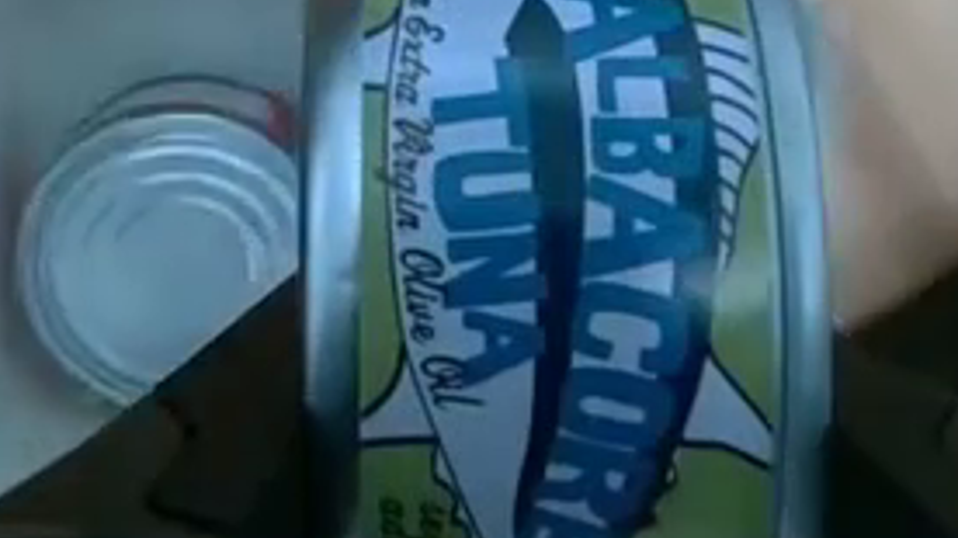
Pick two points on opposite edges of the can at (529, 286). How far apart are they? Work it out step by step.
Physical size ≈ 3.4 cm
Edge pixels: (307, 289), (828, 283)
Size in the image = √((828 - 307)² + (289 - 283)²) = 521 px
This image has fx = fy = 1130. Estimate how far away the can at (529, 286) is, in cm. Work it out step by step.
Depth = focal length × physical size / size in the image = 1130 × 3.4 / 521 = 7.4 cm
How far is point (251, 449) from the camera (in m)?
0.07
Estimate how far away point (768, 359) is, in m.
0.07
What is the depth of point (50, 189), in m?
0.28
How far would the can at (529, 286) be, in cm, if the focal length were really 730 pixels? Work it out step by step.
Depth = focal length × physical size / size in the image = 730 × 3.4 / 521 = 4.8 cm
